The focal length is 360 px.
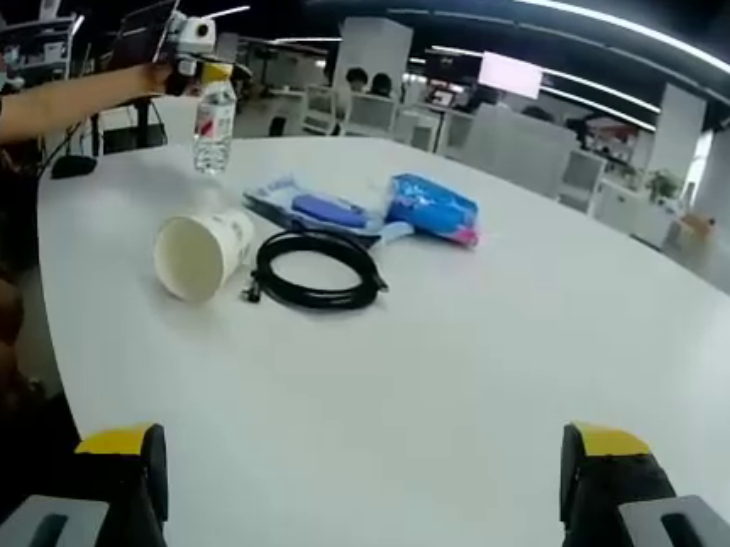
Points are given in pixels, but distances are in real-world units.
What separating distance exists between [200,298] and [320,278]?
4.68 inches

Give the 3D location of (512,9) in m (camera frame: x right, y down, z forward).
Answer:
(1.901, -3.260, 3.274)

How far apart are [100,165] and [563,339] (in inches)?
31.64

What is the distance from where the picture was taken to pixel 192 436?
17.0 cm

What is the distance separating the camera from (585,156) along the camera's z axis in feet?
6.53

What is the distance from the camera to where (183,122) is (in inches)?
70.06

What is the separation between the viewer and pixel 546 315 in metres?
0.38

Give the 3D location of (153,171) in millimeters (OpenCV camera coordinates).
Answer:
(-371, -179, 532)

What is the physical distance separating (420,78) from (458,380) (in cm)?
486.9

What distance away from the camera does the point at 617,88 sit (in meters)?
3.55

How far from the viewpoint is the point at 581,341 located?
1.140 feet

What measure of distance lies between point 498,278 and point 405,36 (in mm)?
4951

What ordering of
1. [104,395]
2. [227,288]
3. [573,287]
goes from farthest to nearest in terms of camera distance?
[573,287] → [227,288] → [104,395]

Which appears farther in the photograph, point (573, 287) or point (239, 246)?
point (573, 287)

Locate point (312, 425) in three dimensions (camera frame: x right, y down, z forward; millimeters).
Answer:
(-31, 92, 200)

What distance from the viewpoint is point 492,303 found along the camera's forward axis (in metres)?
0.38

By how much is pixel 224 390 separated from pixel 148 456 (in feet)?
0.45

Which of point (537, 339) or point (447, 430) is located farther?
point (537, 339)

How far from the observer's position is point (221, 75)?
45.7 cm

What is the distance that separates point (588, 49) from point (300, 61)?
4.04 meters

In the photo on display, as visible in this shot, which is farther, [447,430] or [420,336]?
[420,336]

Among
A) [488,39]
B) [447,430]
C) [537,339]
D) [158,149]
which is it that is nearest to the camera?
[447,430]

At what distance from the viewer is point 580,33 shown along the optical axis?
3.16 m
